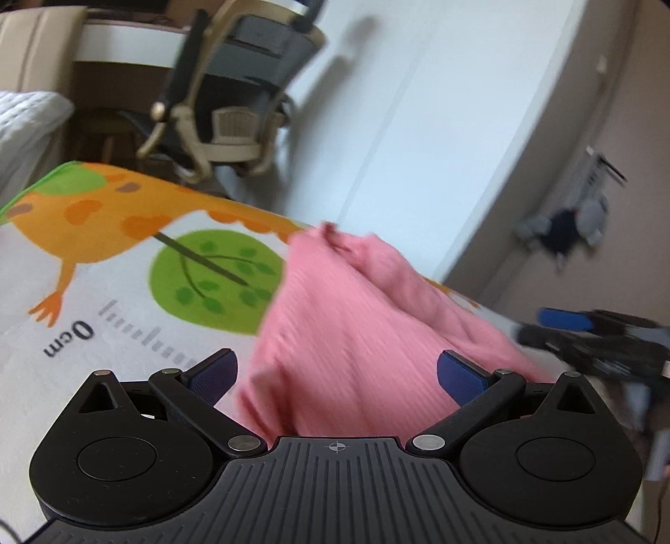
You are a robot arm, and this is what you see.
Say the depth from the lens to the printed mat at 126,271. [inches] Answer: ~9.0 inches
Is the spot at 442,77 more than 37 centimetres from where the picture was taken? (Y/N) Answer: Y
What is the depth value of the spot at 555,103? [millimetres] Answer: ~517 millimetres
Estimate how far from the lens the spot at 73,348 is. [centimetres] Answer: ~15.7 centimetres
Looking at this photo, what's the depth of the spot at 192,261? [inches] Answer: ~10.6 inches
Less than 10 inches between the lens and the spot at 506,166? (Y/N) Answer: N
